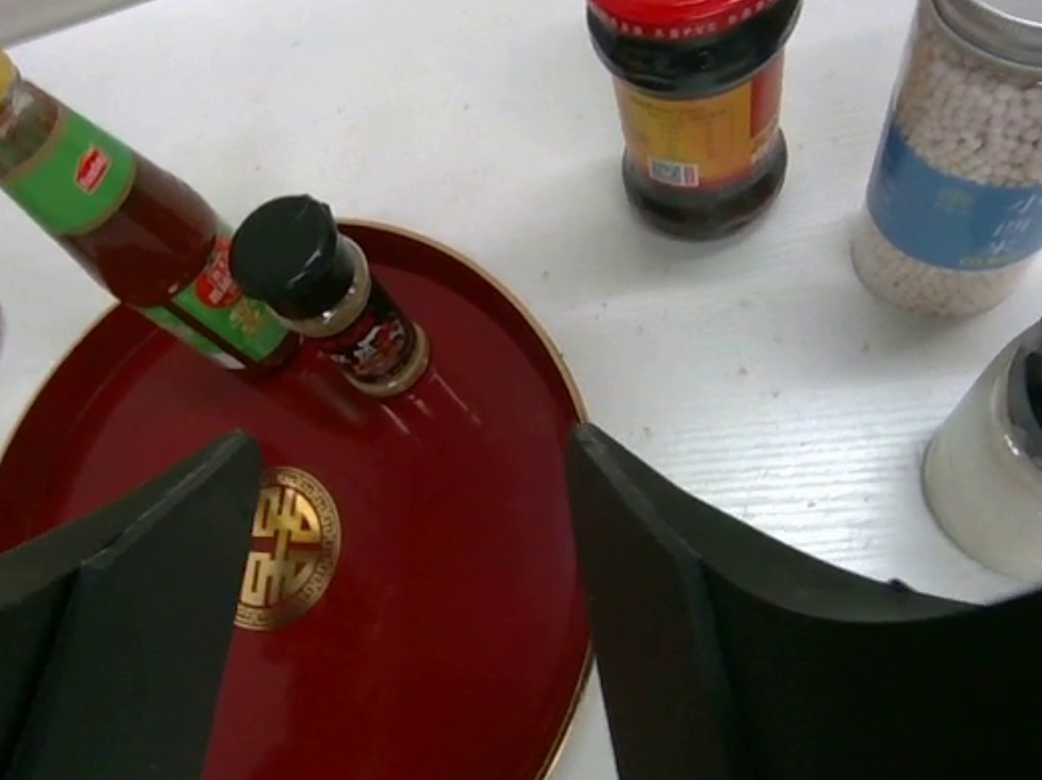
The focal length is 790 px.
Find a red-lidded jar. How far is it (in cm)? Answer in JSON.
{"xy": [691, 42], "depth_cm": 22.8}
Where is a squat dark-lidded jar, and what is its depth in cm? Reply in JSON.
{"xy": [1013, 447], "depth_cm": 19.5}
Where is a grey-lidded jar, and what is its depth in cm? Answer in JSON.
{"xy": [973, 98], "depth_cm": 19.6}
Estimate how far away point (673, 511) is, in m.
0.098
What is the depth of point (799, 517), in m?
0.283
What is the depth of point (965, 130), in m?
0.207
